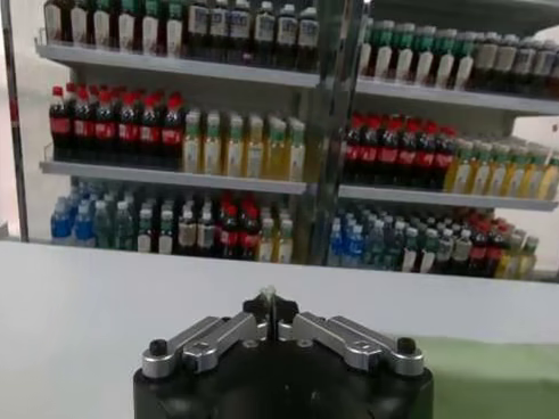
[request] What is the range offset of the point at (458,178) behind the point at (310,290)? Measure in feet. Round it.
[reply] By about 3 feet.
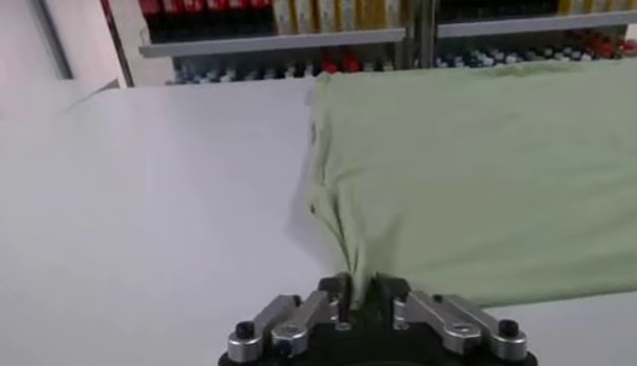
[request] What is the range offset of the point at (57,36) behind the point at (92,273)? Measure in feet. Round it.
[reply] By about 6 feet.
